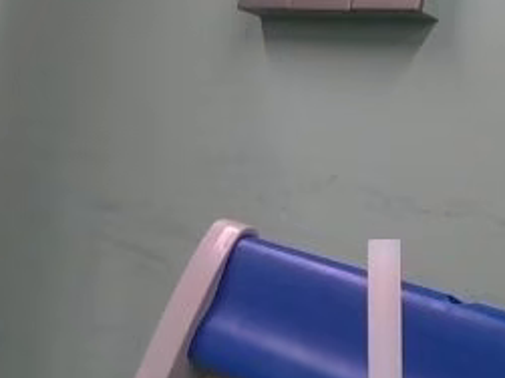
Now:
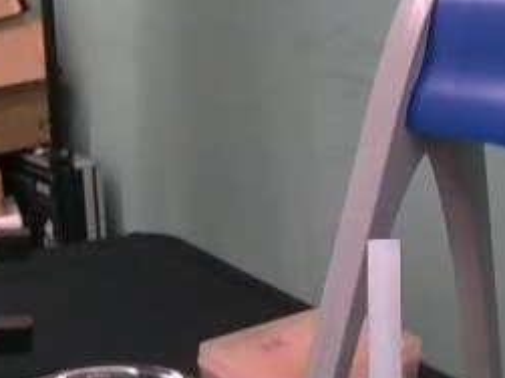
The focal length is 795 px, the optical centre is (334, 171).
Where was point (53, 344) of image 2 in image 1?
out of view
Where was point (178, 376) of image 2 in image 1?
out of view
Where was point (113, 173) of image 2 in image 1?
out of view
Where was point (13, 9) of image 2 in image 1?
out of view
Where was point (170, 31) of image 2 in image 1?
out of view
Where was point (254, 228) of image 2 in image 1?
out of view
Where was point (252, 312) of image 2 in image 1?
out of view
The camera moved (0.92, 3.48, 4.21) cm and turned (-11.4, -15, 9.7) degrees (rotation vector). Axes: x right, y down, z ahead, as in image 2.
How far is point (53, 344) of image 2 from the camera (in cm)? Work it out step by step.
Match in image 1: out of view, so can't triangulate
Depth by eye ≈ 60.9 cm
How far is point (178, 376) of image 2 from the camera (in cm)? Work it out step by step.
Match in image 1: out of view, so can't triangulate
Depth by eye ≈ 30.9 cm
